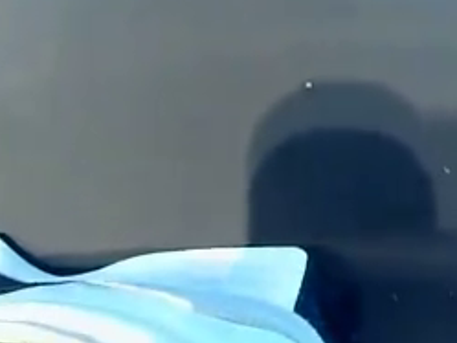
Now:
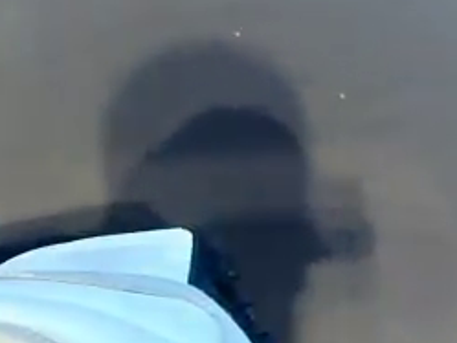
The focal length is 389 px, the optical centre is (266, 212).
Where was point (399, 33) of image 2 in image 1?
out of view
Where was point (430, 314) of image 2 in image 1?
out of view
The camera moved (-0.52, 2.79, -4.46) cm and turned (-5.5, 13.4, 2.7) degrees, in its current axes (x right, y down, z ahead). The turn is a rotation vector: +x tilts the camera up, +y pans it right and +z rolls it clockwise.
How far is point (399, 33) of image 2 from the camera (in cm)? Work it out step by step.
In image 1: out of view, so can't triangulate
Depth by eye ≈ 19.1 cm
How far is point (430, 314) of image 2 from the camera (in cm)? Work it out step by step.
In image 1: out of view, so can't triangulate
Depth by eye ≈ 20.8 cm
